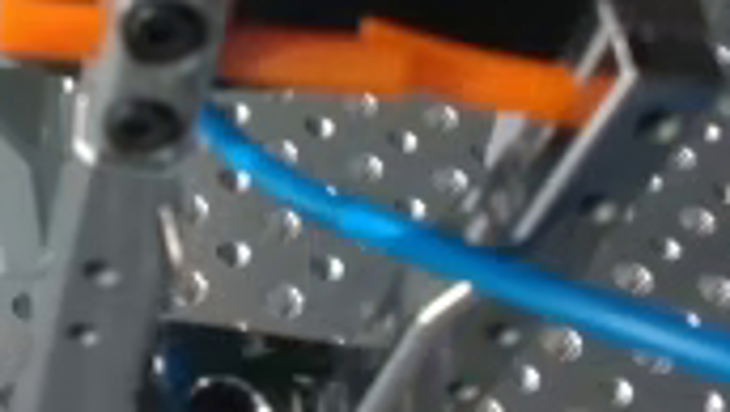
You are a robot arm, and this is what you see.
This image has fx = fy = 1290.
What's the distance to the clip @ [303, 57] from the camera position?
1) 7.8 in
2) 2.7 in
3) 4.6 in
4) 13.3 in
Answer: 2
What's the distance to the spot at pixel [536, 197] from the camera position?
1) 1.7 in
2) 0.6 in
3) 1.0 in
4) 2.9 in
Answer: 4
What's the distance to the spot at pixel [575, 409] from the camera position?
1) 17.0 in
2) 27.5 in
3) 10.5 in
Answer: 3
What's the distance to the spot at pixel [303, 286] from the camera position?
1) 19.3 in
2) 35.8 in
3) 5.6 in
4) 10.3 in
Answer: 4
What's the distance to the spot at pixel [137, 116] from the camera position?
1) 5.7 in
2) 2.6 in
Answer: 2
What's the distance to the spot at pixel [592, 150] from the camera position?
1) 0.7 in
2) 1.4 in
3) 2.7 in
4) 0.4 in
Answer: 3
how far away is the spot at pixel [290, 350] from the camera in this shot
1) 7.6 in
2) 4.0 in
Answer: 2
